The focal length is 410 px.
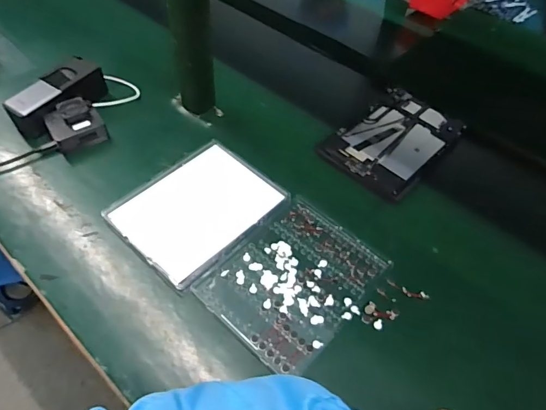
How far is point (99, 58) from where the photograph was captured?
2.770 feet

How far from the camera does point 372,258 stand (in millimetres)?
551

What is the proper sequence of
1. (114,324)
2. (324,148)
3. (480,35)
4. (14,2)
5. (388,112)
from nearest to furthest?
(114,324) < (324,148) < (388,112) < (14,2) < (480,35)

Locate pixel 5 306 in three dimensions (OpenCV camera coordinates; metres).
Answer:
(-0.765, 0.290, 1.157)

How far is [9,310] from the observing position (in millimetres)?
1172

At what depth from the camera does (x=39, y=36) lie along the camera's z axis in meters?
0.839

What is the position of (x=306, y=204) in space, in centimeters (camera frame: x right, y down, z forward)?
(5.0, 0.0, 60.3)

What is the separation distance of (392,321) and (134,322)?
0.315 meters

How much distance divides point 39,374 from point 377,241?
44.69 inches

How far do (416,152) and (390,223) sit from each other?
0.542 ft

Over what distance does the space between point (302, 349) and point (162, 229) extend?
1.388ft

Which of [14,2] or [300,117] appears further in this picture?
[14,2]

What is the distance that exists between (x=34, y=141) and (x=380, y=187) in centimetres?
55.2

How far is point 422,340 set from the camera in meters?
0.500

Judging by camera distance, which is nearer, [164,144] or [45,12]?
[164,144]

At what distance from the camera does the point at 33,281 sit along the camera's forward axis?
1.670 feet

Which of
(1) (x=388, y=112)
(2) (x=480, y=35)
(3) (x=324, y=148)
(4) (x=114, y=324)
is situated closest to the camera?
(4) (x=114, y=324)

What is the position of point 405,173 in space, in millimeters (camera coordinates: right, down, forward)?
(208, -49, 642)

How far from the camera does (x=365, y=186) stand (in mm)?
630

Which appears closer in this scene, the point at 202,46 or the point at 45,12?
the point at 202,46

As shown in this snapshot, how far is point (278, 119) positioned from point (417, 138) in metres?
0.241

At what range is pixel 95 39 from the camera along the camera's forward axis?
86.4cm

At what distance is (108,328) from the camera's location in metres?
0.483
